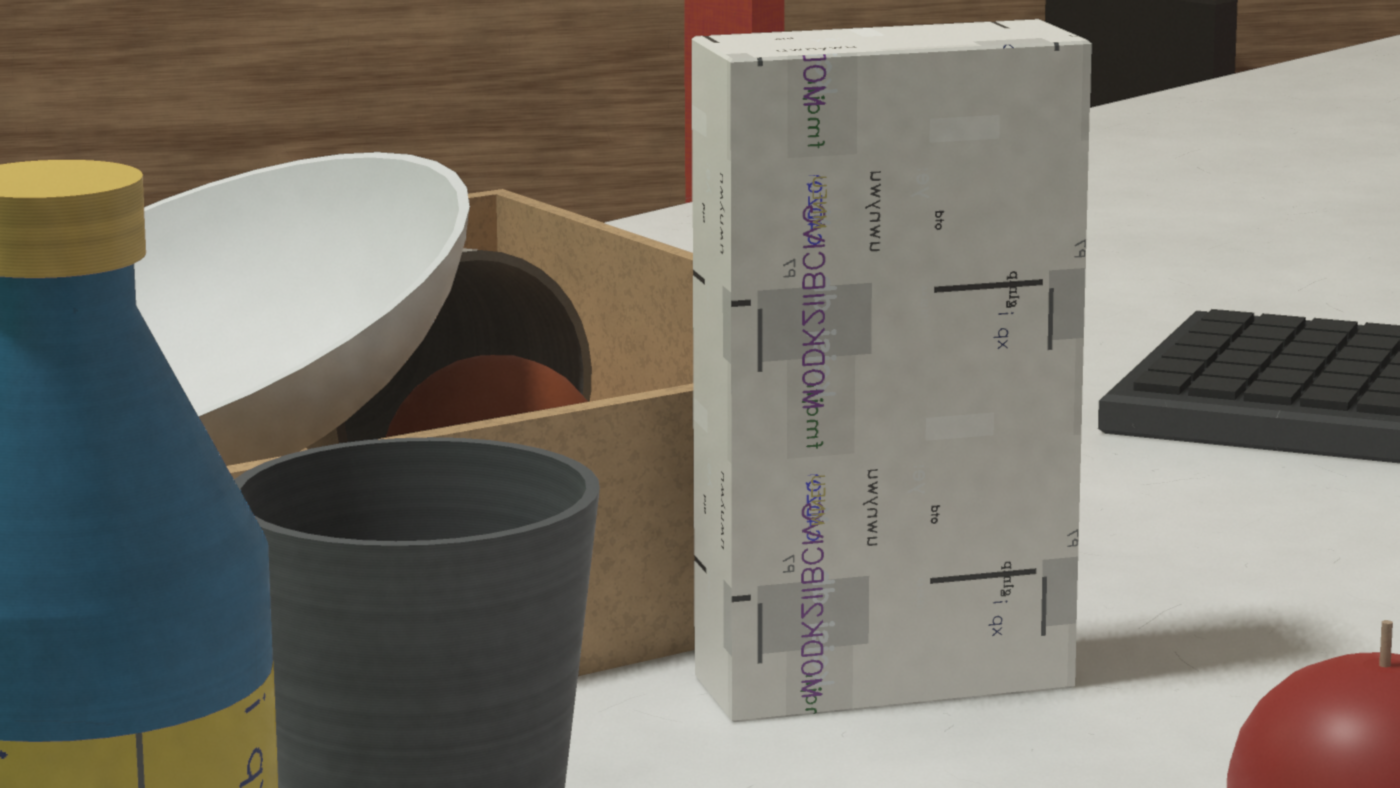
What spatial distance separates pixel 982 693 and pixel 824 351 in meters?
0.11

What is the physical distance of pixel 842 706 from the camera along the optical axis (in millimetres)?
917

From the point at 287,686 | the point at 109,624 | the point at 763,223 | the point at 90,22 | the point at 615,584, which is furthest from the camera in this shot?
the point at 90,22

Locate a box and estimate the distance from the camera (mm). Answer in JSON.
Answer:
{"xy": [887, 363], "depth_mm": 895}

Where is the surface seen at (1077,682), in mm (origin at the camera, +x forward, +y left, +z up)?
(939, -102, -78)

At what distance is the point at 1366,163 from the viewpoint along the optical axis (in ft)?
5.30

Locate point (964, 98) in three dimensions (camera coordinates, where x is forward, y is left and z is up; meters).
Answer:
(0.882, -0.067, 0.075)

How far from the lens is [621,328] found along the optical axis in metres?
1.14

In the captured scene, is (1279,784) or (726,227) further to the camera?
(726,227)

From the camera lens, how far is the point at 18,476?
549mm

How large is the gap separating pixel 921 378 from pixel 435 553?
8.16 inches

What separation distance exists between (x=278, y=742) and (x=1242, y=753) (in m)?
0.21

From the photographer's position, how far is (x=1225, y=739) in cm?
89.7

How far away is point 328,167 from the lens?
1042 mm

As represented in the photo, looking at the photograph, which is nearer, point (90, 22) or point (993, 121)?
point (993, 121)

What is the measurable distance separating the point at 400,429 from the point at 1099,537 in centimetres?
22.3

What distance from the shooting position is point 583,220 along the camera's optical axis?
115.4 centimetres

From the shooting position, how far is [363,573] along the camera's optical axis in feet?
2.40
